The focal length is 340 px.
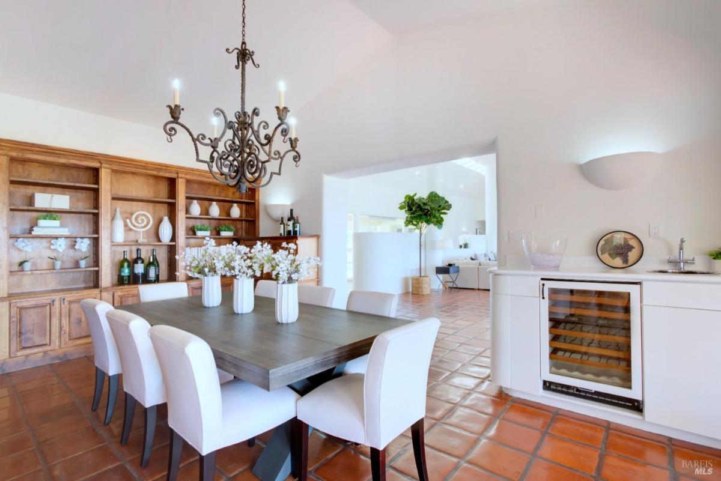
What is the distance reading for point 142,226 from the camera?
4324 mm

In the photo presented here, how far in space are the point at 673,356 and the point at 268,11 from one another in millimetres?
4109

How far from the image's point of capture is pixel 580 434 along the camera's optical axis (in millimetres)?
2109

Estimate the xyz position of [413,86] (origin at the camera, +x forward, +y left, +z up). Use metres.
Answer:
(3.74, -0.59, 1.72)

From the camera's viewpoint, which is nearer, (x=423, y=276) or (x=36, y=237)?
(x=36, y=237)

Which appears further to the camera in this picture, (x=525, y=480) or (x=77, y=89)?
(x=77, y=89)

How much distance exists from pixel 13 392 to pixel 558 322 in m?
4.36

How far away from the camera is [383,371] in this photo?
4.58 ft

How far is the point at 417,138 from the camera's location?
3.70 m

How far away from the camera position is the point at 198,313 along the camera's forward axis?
239cm

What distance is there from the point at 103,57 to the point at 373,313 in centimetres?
341

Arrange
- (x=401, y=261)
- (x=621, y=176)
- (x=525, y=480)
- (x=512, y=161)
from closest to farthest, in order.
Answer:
1. (x=525, y=480)
2. (x=621, y=176)
3. (x=512, y=161)
4. (x=401, y=261)

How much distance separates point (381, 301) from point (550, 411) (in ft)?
4.74

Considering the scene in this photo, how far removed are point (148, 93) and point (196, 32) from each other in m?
1.05

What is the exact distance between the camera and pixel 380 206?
9289mm

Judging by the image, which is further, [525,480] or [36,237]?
[36,237]

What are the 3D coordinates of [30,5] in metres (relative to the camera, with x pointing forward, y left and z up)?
(2.56, 2.52, 1.80)

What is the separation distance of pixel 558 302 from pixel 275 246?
3.54 m

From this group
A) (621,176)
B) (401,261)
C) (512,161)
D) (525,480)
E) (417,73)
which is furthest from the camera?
(401,261)

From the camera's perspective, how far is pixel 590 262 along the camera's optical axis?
106 inches

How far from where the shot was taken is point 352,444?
202 centimetres

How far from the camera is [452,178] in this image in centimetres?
1097

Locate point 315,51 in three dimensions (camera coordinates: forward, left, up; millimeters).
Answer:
(3834, 519, 2158)
